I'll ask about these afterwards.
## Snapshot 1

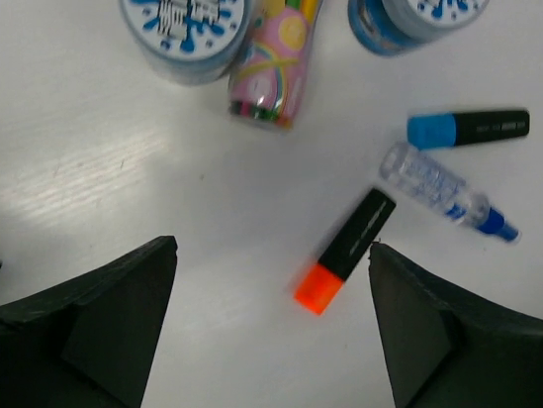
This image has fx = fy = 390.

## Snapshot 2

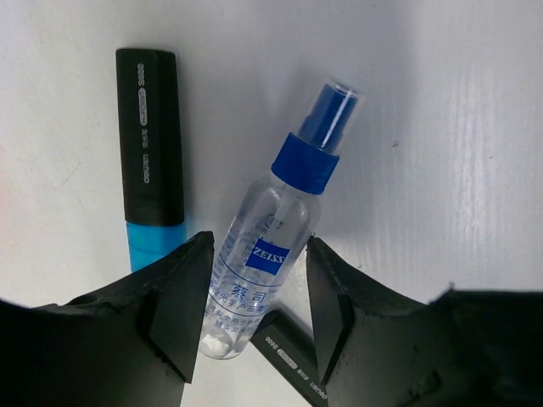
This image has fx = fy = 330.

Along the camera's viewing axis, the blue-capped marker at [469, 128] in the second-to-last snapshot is 287 millimetres out.
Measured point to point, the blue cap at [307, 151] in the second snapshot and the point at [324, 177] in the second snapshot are 13 millimetres apart.
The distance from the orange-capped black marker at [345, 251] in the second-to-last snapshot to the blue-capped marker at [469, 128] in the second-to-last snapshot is 132 millimetres.
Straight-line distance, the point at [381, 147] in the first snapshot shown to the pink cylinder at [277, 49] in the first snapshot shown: 114 millimetres.
